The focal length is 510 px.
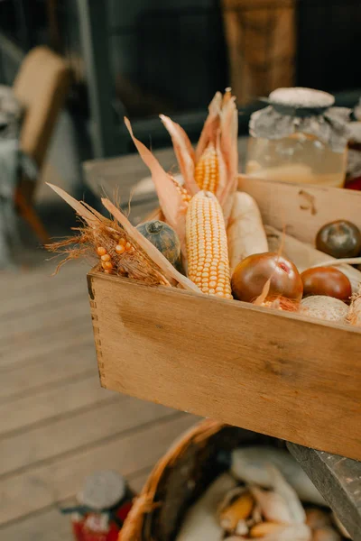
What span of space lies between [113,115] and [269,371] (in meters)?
1.91

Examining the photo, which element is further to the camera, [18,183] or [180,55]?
[180,55]

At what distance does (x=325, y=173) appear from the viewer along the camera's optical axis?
1.02 m

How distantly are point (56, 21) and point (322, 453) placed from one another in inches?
127

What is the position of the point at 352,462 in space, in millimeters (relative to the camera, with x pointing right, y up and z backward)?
(210, -235, -621)

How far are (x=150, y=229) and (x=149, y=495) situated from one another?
54 centimetres

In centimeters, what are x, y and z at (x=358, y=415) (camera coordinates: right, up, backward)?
(21, -17, -60)

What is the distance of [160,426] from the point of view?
1.64m

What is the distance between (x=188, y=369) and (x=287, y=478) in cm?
53

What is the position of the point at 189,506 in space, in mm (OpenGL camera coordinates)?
(18, -504, -1084)

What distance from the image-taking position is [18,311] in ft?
7.34

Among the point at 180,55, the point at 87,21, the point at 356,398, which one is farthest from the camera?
the point at 180,55

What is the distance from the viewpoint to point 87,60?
2.22 meters

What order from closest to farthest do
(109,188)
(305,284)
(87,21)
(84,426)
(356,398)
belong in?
(356,398) → (305,284) → (109,188) → (84,426) → (87,21)

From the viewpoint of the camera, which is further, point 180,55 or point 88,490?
point 180,55

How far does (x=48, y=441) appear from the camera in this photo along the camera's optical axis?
1582mm

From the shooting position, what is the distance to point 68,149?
3.17 m

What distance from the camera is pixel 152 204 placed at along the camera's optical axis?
123 centimetres

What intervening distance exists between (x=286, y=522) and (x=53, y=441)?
0.86 metres

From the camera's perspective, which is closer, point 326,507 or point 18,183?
point 326,507

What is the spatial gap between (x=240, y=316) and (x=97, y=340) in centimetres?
23

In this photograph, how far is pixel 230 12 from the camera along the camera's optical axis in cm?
284

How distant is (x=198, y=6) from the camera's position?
3.34m
